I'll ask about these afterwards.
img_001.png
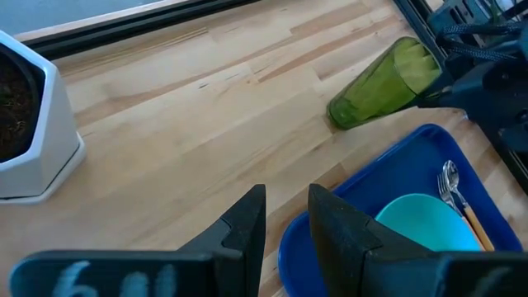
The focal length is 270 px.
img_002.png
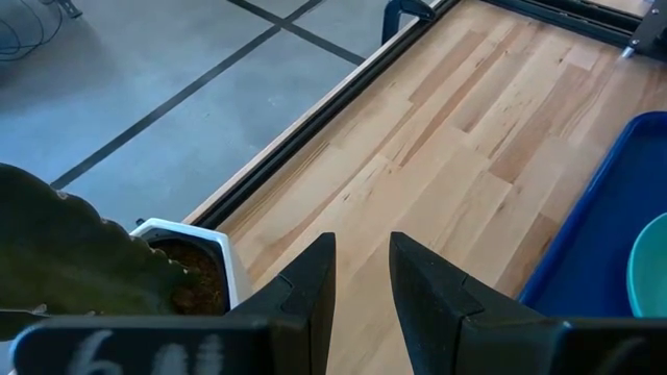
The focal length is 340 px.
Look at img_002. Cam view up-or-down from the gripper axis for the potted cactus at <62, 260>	Down.
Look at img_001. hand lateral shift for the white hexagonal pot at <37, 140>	18 centimeters left.
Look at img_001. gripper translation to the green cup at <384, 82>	14 centimeters right / 2 centimeters up / 26 centimeters forward.
